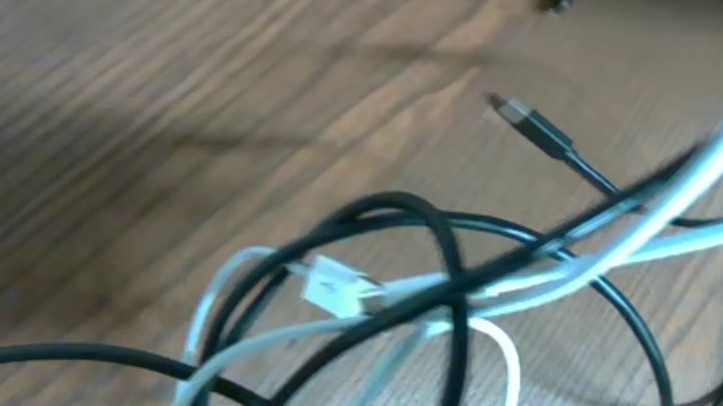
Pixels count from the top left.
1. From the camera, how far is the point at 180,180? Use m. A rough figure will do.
0.25
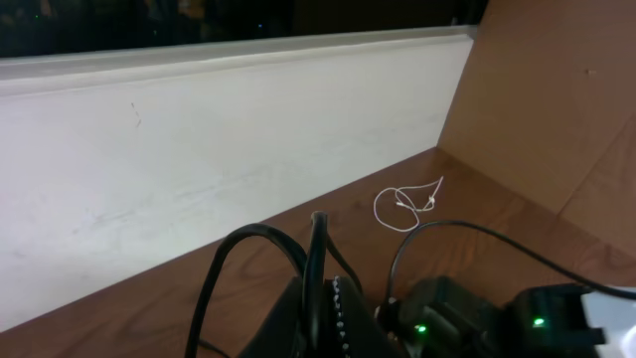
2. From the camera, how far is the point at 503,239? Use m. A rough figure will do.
0.77
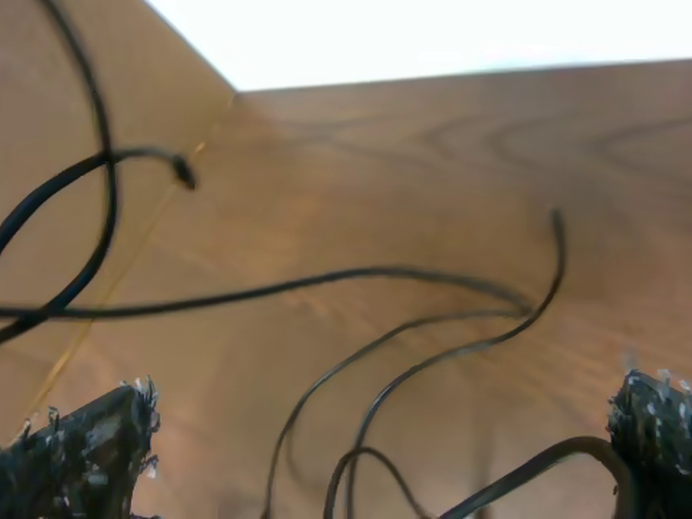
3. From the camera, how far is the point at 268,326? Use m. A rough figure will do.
0.58
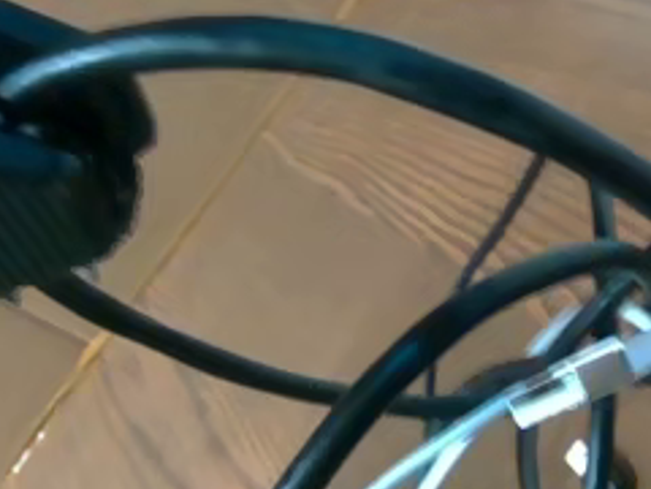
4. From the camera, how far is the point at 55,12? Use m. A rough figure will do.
0.82
